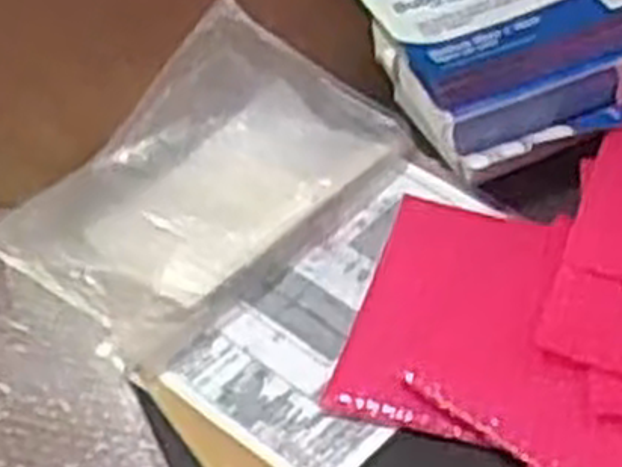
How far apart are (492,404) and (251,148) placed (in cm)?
31.4

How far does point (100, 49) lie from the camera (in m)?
1.022

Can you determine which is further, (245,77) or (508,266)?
(245,77)

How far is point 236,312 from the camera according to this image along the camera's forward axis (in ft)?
2.980

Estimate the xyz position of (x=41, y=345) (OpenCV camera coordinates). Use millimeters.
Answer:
(-192, 81, 903)

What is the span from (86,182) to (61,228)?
55 mm

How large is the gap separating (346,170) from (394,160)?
40 millimetres

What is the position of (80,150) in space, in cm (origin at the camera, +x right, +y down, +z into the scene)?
(-19.0, -6.8, 105.4)

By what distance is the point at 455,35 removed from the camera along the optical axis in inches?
36.16

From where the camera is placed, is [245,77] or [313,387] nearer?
[313,387]

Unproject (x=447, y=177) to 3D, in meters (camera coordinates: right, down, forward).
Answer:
(0.112, -0.046, 0.992)

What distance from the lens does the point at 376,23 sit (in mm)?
957

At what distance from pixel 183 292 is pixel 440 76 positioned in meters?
0.247

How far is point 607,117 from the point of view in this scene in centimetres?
94.6

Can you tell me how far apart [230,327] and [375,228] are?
142 millimetres

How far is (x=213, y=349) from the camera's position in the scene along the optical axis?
89.6 cm

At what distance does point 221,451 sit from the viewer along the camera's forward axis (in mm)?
833

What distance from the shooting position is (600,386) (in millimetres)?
776

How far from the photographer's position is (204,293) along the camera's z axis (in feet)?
2.945

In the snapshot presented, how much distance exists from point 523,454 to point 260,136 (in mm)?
361
